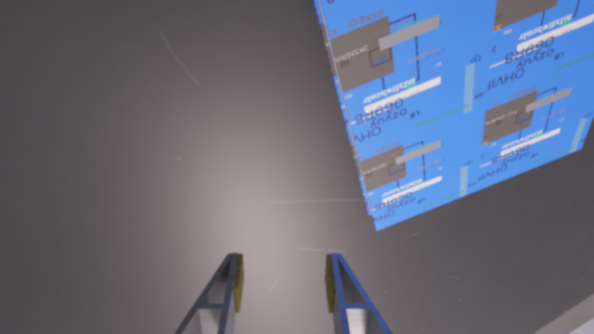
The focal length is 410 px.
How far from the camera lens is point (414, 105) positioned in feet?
0.58

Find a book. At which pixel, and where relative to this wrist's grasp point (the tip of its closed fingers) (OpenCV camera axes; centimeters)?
(457, 93), offset (7.3, -6.5, 3.9)

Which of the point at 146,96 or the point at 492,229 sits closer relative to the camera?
the point at 146,96

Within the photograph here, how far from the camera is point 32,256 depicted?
19.5cm

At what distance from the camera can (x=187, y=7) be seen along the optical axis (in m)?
0.13

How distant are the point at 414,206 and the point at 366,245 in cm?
5.4

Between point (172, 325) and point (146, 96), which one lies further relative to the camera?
point (172, 325)

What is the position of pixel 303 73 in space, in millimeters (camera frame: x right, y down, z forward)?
(2, -37, 164)

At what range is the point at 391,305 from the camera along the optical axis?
0.35 m

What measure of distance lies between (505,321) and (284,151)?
0.42 meters

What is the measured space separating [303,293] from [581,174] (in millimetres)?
209

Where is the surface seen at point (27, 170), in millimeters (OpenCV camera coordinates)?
(-105, 1, 161)

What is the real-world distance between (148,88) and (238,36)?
38 millimetres

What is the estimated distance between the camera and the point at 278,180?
0.20 m

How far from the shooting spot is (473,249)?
32.1 cm

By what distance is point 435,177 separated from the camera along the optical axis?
8.56 inches

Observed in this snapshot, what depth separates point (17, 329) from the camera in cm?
23.3

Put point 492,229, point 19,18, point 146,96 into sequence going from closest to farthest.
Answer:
point 19,18 → point 146,96 → point 492,229
